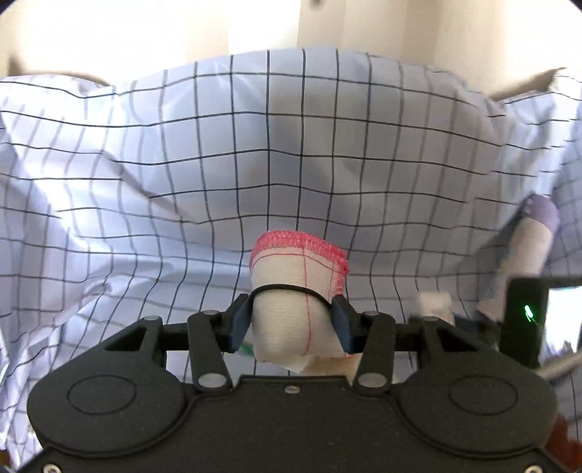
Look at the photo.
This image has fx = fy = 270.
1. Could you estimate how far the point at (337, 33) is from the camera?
23.7 centimeters
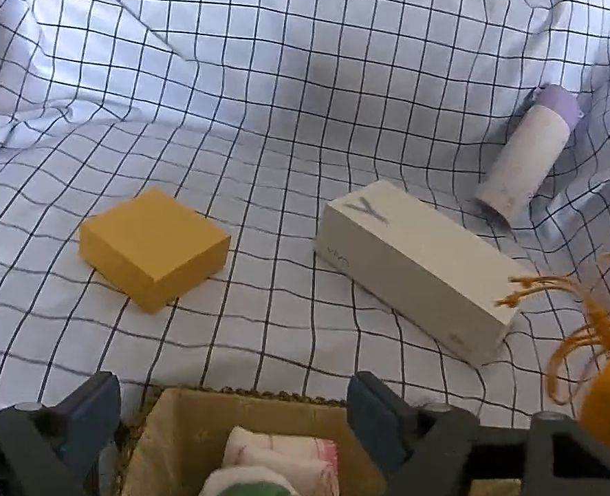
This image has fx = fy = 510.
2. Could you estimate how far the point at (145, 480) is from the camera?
23.7 centimeters
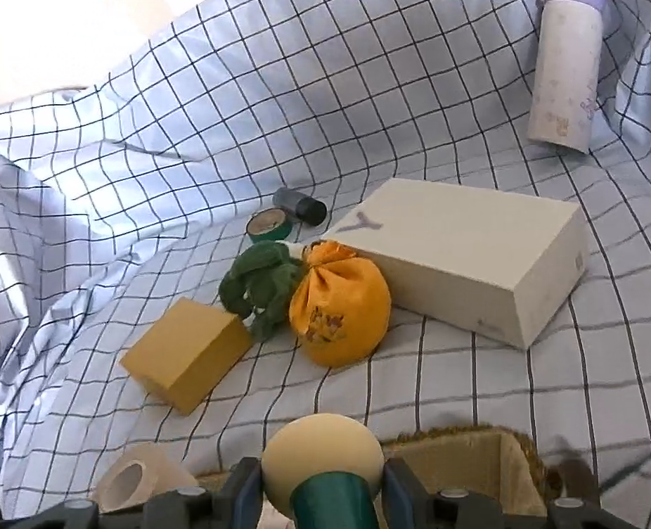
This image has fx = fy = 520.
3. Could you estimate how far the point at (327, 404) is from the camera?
32.4 centimeters
